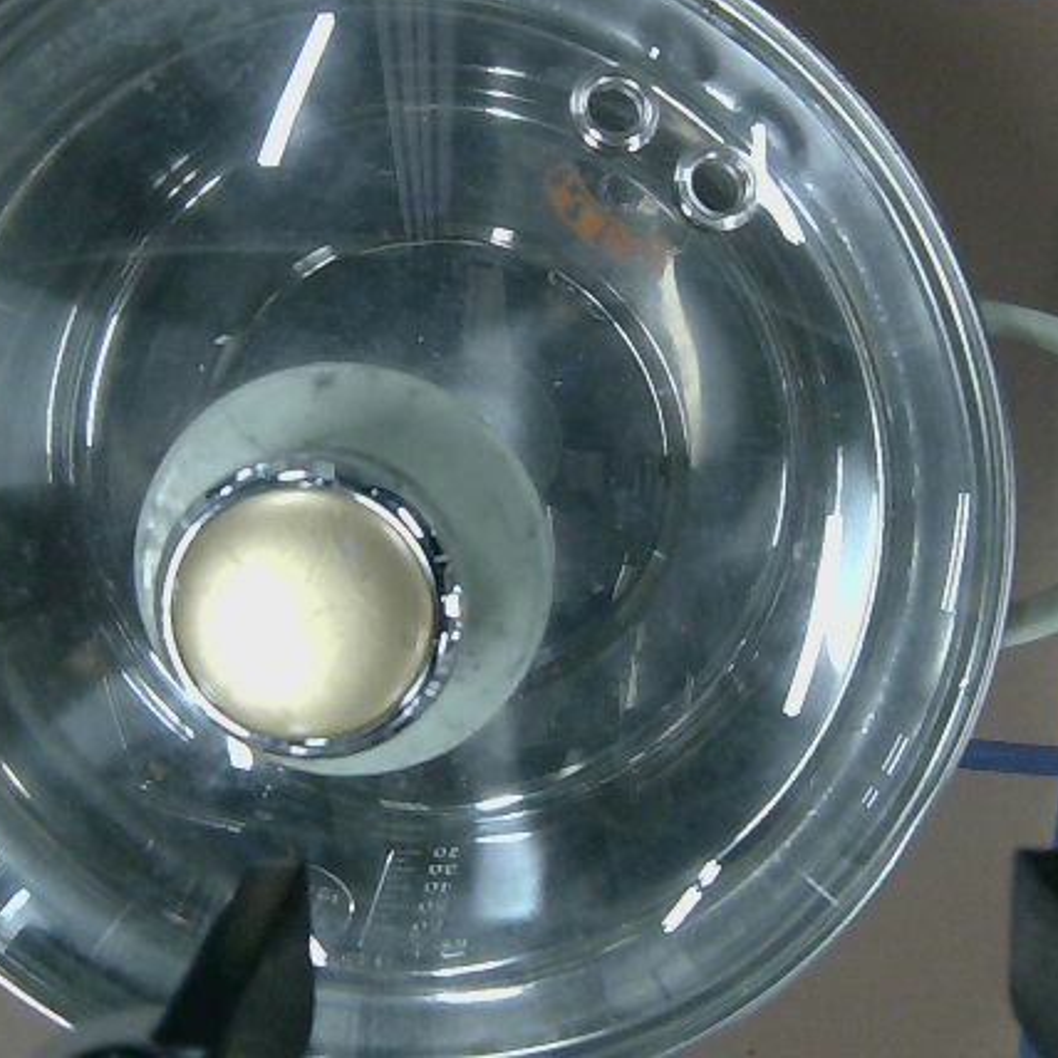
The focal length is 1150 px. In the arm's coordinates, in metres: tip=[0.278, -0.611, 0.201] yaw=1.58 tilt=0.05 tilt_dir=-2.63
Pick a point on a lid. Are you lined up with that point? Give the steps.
Lid: at (390, 419)
Going straight down, the gripper lands at: (627, 633)
Gap right in the image ≈ -0.040 m
Gap up in the image ≈ 0.063 m
Image right, in the arm's axes = (cos(yaw), sin(yaw)) = (cos(1.58), sin(1.58)) = (-0.009, 1.000)
Image up, in the arm's axes = (-sin(yaw), cos(yaw)) = (-1.000, -0.009)
Move = gap right · image right + gap up · image up = -0.040 · (-0.009, 1.000) + 0.063 · (-1.000, -0.009) = (-0.063, -0.041) m
Goal = tip + move = (0.278, -0.611) + (-0.063, -0.041) = (0.215, -0.652) m
Length of the move = √((-0.063)² + (-0.041)²) = 0.075 m
Lined up (within 0.02 m)? 0.075 ≥ 0.02, so no
